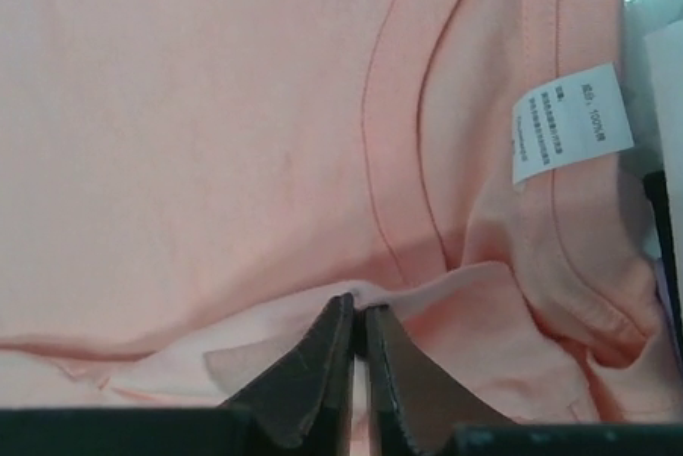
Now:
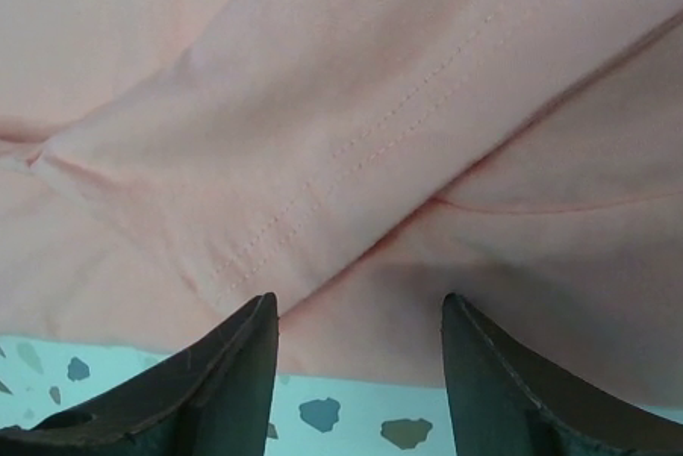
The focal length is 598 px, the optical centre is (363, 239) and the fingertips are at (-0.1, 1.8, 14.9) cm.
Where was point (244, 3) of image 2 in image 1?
[245, 281]
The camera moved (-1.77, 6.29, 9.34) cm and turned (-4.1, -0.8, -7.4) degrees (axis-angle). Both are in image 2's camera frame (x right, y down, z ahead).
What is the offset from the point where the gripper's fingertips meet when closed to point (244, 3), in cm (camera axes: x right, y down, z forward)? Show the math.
Same point in image 1: (245, 281)
Lens distortion: small
Without the rotation = (245, 281) rotated by (4.1, 0.8, 7.4) degrees = (252, 223)
Disparity in y = 223 - 3 = 220 px
Pixels from centre = 223 - 239 = -16 px
Depth = (focal length · move down - pixels from centre · move ahead) / disparity = (598 · 6.29 - (-16) · 9.34) / 220 = (3761.42 - (-149.44)) / 220 = 3910.86 / 220 = 17.8 cm
Right of the camera = (x - centre x) · depth / focal length = (244 - 363) · 17.8 / 598 = -3.5 cm
Down from the camera = (y - centre y) · depth / focal length = (3 - 239) · 17.8 / 598 = -7.0 cm
From the fingertips = (right, down, depth) - fingertips = (-3.5, -7.0, 17.8) - (-0.1, 1.8, 14.9) = (-3.4, -8.8, 2.9) cm
Is that point where the fingertips would close? no
